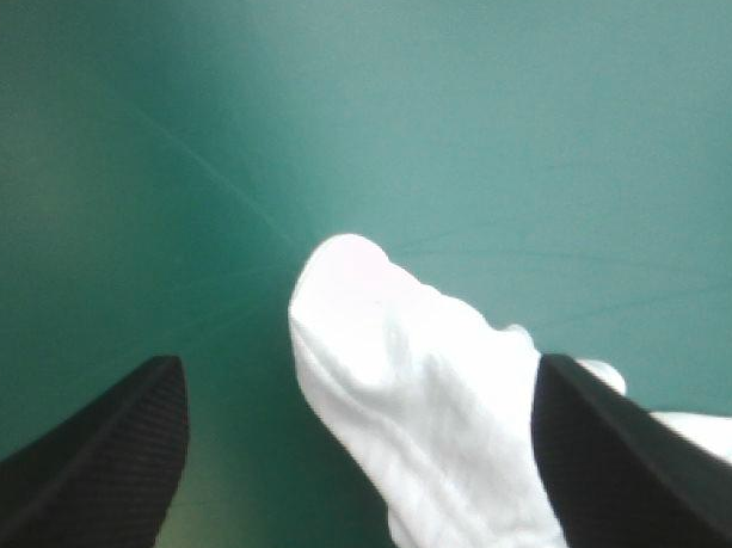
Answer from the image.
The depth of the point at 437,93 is 23 cm.
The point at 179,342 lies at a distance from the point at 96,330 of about 3 cm.
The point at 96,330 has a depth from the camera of 23 cm.
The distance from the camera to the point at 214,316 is 23 cm.
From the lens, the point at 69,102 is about 23 cm away.
